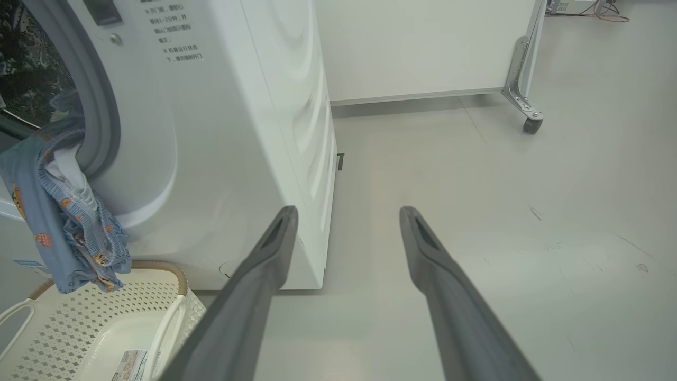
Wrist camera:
- From where this photo was taken, how far away is the basket? A rough figure will do. Tell me briefly. It may not be in the frame, in which case answer "n/a".
- 451 mm, roughly.
- At what distance from the camera does the clothes appear? A rough figure will do. Answer in a sentence. It may not be in the frame, in which case answer "n/a".
- The camera is 317 mm from the clothes.
- Depth of point column 365, row 275 from the viewer? A rough figure will do. Tell me briefly.
- Roughly 531 mm.
- What's the distance from my viewpoint to point column 68, row 354? A rough figure will do. Tell me briefly.
- Around 443 mm.
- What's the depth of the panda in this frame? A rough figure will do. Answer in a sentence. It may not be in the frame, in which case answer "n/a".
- n/a
- Can you see the machine? Write 1 for yes and 0 for no.
- 1
